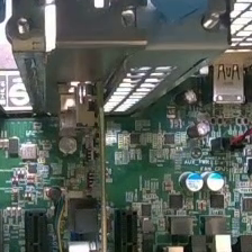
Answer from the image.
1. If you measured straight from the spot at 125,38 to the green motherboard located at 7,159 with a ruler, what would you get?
The estimated distance from the green motherboard located at 7,159 to the spot at 125,38 is 12.0cm.
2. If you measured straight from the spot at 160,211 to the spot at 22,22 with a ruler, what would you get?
The estimated distance from the spot at 22,22 to the spot at 160,211 is 13.4cm.
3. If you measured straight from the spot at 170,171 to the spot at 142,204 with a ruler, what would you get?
The estimated distance from the spot at 142,204 to the spot at 170,171 is 2.0cm.
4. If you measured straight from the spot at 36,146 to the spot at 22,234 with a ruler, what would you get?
The estimated distance from the spot at 22,234 to the spot at 36,146 is 4.1cm.
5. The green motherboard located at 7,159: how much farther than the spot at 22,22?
The depth of the green motherboard located at 7,159 exceeds that of the spot at 22,22 by 10.4cm.
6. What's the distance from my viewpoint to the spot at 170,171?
The distance between the camera and the spot at 170,171 comes out to 21.2cm.
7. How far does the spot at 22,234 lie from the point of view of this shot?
The distance between the lens and the spot at 22,234 is 19.9cm.
